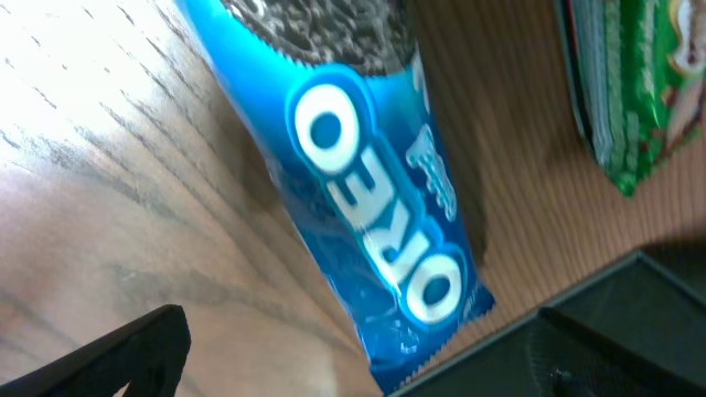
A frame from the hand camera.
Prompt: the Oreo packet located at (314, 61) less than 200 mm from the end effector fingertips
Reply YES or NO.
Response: YES

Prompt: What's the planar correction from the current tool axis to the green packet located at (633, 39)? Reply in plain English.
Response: To point right at the green packet located at (633, 39), I need to shift 73 mm right and 69 mm up.

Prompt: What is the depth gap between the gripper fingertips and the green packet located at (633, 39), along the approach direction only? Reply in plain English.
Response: The fingertips would come level with the green packet located at (633, 39) after a forward move of 30 mm.

